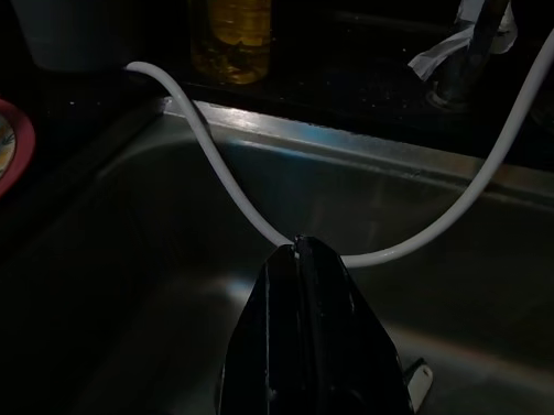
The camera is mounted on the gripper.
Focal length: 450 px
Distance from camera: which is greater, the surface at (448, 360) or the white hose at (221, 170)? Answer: surface at (448, 360)
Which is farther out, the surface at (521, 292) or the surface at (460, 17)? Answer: surface at (521, 292)
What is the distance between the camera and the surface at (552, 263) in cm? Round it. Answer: 35
